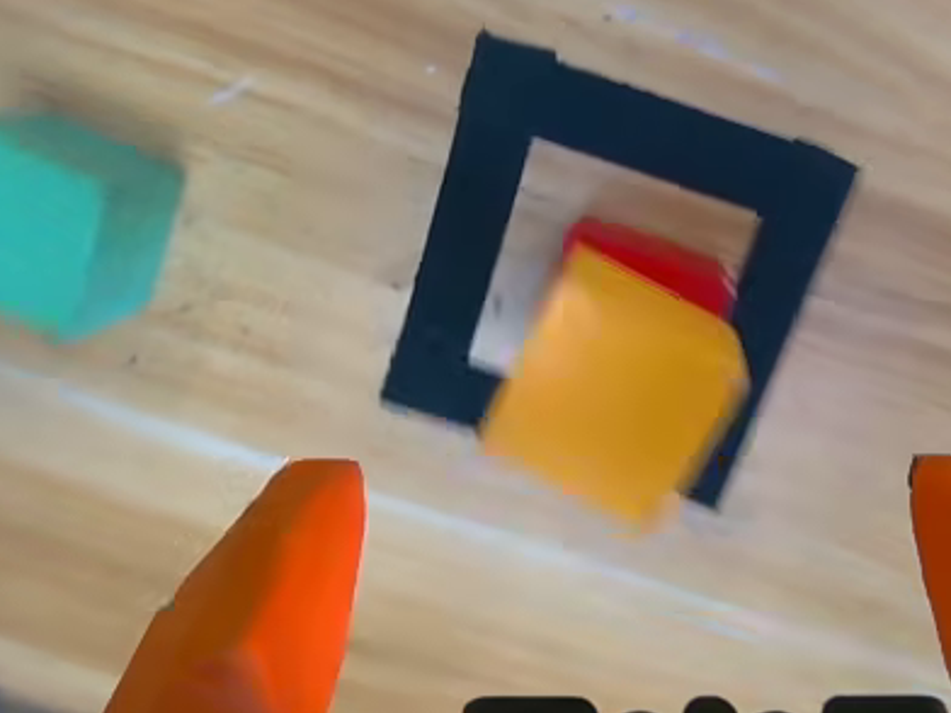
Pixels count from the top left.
width of the yellow cube at column 627, row 386? Answer: Probably around 41 millimetres.
What is the Euclidean distance between the yellow cube at column 627, row 386 and the green cube at column 49, row 217? Answer: approx 143 millimetres
Range to the yellow cube at column 627, row 386? Answer: 181 millimetres from the camera.
